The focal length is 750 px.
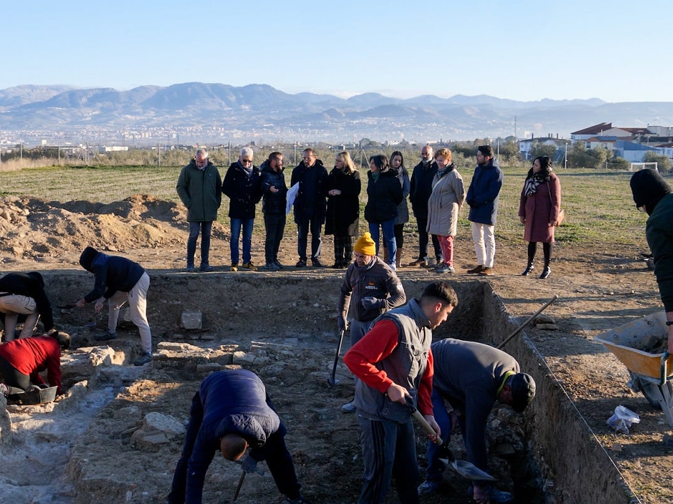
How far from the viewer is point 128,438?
665 centimetres

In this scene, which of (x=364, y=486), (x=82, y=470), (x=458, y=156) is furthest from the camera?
(x=458, y=156)

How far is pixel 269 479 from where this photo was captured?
19.6 feet

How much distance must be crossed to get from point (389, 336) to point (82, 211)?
14.4 m

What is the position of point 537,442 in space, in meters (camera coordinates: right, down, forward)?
(1.69, 1.61, 6.36)

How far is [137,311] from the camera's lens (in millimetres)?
9279

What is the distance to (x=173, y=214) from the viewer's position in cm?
1655

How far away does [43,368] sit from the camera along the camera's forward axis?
804 cm

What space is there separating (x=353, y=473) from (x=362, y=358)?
193 centimetres

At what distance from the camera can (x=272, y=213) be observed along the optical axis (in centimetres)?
1113

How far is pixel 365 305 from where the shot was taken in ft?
22.4

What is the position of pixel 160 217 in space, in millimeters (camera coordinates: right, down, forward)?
(-3869, -756, 16495)

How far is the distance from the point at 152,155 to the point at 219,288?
124 feet

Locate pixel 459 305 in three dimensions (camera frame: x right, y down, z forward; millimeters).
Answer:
(1673, 734, 10266)

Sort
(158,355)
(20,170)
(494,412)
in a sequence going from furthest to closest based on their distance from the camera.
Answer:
(20,170), (158,355), (494,412)

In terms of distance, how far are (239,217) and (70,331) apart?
2869 mm

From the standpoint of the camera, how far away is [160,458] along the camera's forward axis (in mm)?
6246

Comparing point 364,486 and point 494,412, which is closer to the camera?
point 364,486

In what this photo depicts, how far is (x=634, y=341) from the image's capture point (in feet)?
18.0

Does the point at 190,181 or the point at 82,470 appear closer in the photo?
the point at 82,470

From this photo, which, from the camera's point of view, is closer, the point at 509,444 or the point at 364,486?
the point at 364,486

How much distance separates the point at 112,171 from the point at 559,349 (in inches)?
1284

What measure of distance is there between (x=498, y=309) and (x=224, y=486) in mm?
4422
